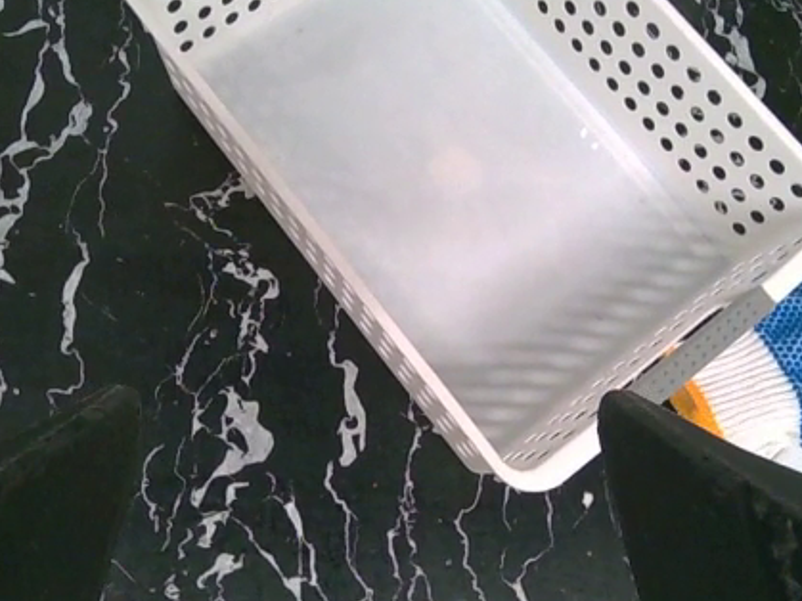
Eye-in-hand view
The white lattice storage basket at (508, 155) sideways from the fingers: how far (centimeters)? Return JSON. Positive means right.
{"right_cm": 7.4}
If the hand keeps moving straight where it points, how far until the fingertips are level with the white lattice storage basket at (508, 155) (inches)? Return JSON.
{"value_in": 10.0}
